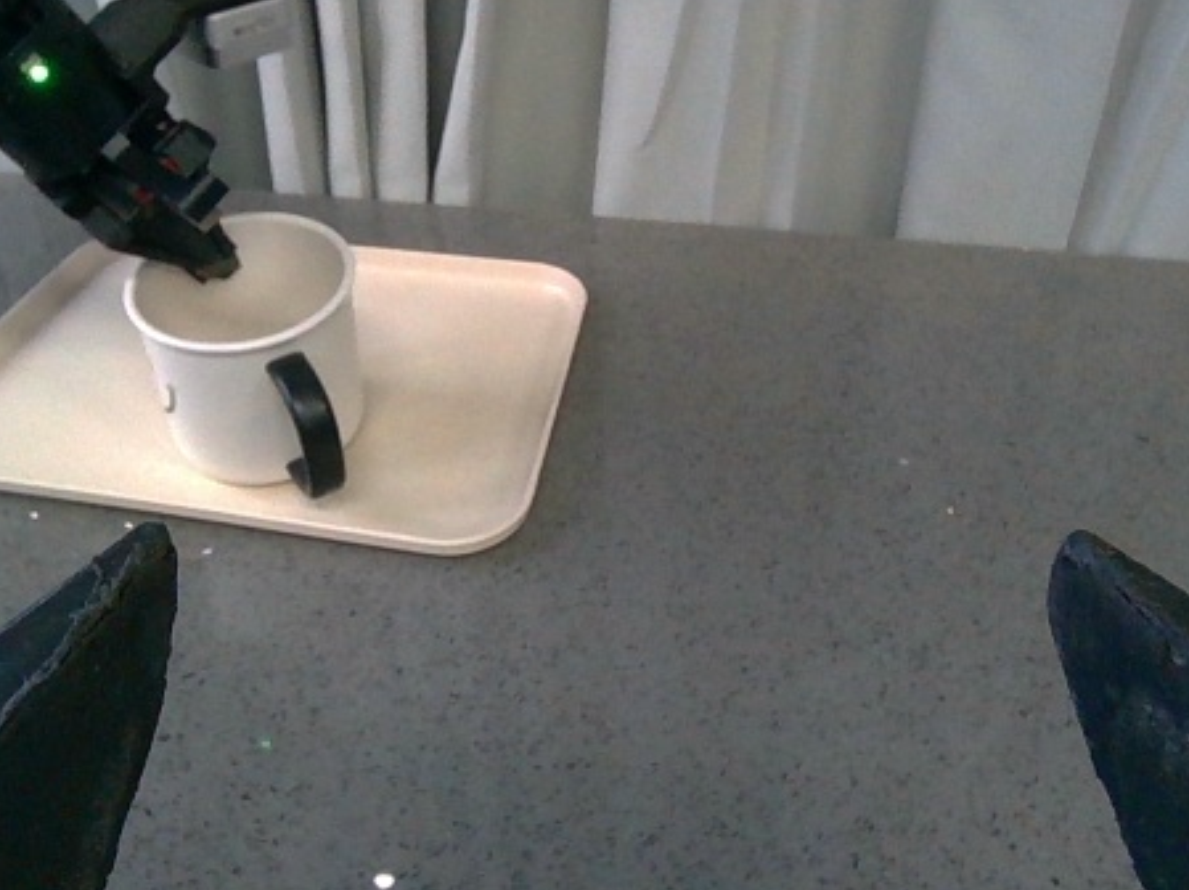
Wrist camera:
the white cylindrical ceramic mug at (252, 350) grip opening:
8.5 centimetres
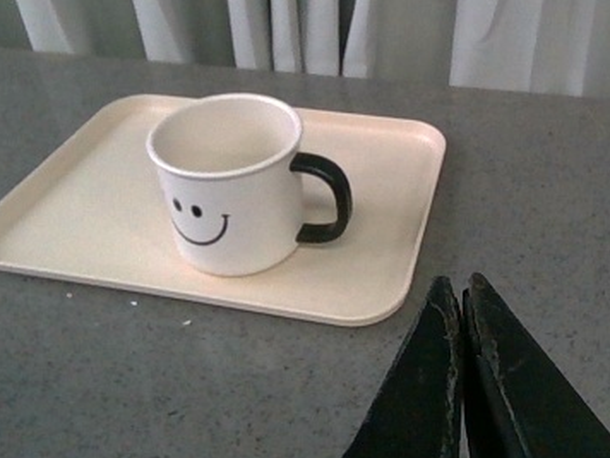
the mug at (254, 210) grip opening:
9.3 centimetres
